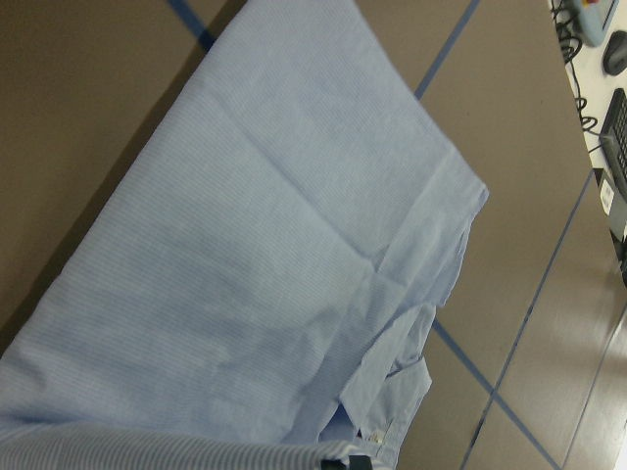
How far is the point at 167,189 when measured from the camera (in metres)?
0.276

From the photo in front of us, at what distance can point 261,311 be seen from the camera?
33.1cm

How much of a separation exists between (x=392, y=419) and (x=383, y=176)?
24.2 cm

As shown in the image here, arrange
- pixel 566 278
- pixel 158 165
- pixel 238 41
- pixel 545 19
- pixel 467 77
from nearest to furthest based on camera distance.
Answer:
pixel 158 165 → pixel 238 41 → pixel 467 77 → pixel 545 19 → pixel 566 278

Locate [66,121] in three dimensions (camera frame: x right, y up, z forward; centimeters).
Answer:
(-12.9, 6.0, 23.6)

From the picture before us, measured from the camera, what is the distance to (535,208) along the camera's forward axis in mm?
623

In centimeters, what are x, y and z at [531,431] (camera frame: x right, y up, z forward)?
(35.0, -31.2, 73.1)

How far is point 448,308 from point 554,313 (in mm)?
320

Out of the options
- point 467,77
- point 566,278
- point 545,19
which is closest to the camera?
point 467,77

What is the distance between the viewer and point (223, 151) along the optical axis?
29.6 centimetres

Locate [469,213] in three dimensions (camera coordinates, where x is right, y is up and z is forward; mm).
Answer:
(171, 26, 501)

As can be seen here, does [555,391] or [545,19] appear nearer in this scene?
[545,19]

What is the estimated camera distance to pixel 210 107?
0.938ft

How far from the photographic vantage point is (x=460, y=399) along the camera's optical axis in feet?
1.833

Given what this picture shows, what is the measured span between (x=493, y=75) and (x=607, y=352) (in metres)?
0.739

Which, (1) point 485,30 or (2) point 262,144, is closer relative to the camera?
(2) point 262,144

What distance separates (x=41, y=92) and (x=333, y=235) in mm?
220

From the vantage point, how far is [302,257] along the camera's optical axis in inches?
13.80

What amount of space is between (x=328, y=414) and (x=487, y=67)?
39.2 cm

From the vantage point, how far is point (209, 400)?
12.18 inches

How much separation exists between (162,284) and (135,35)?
143mm

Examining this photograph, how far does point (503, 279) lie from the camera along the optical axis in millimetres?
588
